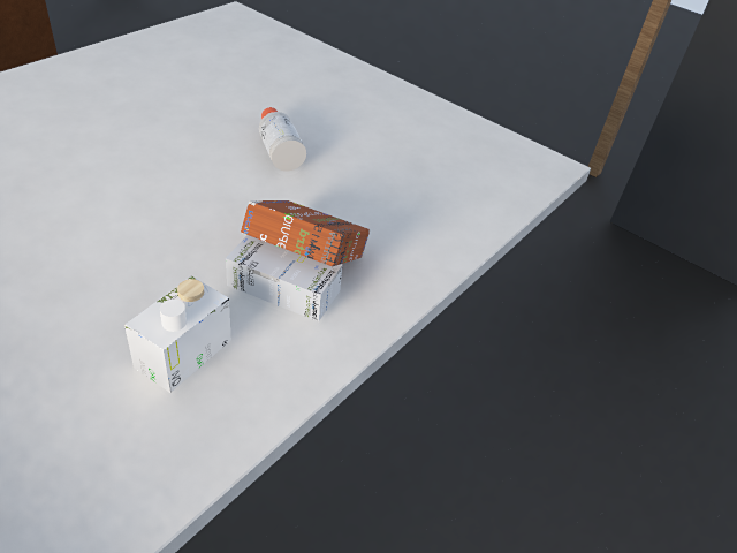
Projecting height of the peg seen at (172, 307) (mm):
23 millimetres
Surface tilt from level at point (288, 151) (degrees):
90°
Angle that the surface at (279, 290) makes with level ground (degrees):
90°
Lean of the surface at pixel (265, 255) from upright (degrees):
90°
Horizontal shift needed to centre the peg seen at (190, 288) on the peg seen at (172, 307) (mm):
47 millimetres
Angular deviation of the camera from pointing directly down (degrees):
47°
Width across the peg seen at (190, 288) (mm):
28 millimetres
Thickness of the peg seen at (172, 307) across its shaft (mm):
25 millimetres
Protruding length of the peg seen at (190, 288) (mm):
8 millimetres
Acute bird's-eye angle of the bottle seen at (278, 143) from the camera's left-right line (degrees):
70°
